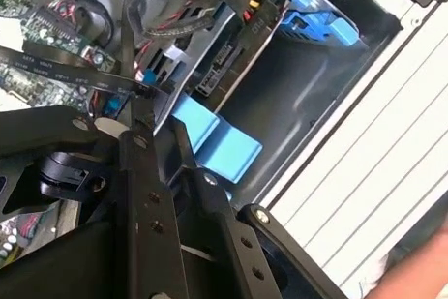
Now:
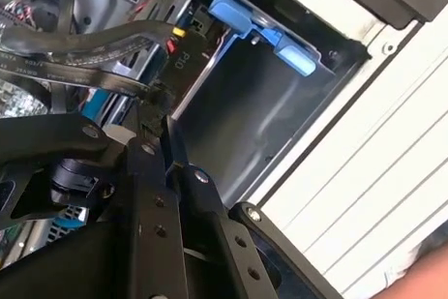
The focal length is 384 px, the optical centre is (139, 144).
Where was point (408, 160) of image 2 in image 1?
[387, 163]
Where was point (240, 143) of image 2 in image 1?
[277, 119]
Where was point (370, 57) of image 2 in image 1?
[401, 28]
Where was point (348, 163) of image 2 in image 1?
[338, 165]
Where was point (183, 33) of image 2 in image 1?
[257, 4]
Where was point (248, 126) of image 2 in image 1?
[282, 105]
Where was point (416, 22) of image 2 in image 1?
[435, 2]
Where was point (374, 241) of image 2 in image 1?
[360, 241]
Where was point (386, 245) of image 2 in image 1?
[369, 244]
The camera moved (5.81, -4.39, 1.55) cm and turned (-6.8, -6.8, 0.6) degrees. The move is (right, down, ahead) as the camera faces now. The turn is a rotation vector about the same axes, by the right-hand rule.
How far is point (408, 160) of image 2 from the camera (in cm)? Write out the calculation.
Match in image 1: (387, 163)
Lens distortion: small
With the camera's turn undone = (387, 163) rotated by (6.8, 6.8, -0.6) degrees = (458, 114)
Parallax in x = 458 - 408 = 50 px
Pixels from centre = 458 - 139 = 319 px
Depth = (focal length × move right - pixels from centre × move ahead) / parallax = (384 × 5.81 - 319 × 1.55) / 50 = (2231.04 - 494.45) / 50 = 1736.59 / 50 = 34.7 cm
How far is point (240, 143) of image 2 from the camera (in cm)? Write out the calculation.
Match in image 1: (277, 119)
Lens distortion: small
With the camera's turn undone = (277, 119) rotated by (6.8, 6.8, -0.6) degrees = (333, 68)
Parallax in x = 333 - 240 = 93 px
Pixels from centre = 333 - 139 = 194 px
Depth = (focal length × move right - pixels from centre × move ahead) / parallax = (384 × 5.81 - 194 × 1.55) / 93 = (2231.04 - 300.7) / 93 = 1930.34 / 93 = 20.8 cm
